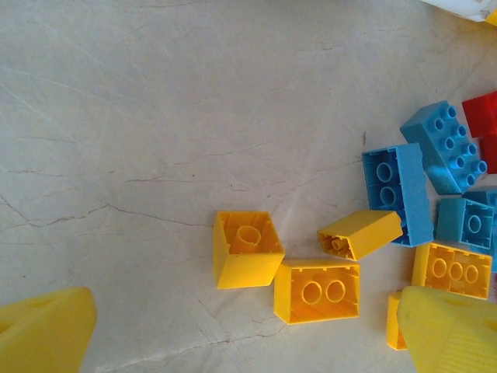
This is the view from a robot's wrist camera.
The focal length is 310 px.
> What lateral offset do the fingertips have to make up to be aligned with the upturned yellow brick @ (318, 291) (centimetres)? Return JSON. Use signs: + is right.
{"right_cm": 4.2}
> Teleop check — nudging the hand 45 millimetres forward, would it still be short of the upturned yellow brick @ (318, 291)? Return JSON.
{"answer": true}
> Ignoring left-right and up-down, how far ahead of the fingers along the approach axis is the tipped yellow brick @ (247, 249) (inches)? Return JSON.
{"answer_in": 2.5}
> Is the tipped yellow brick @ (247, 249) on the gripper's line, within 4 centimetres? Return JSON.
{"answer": true}
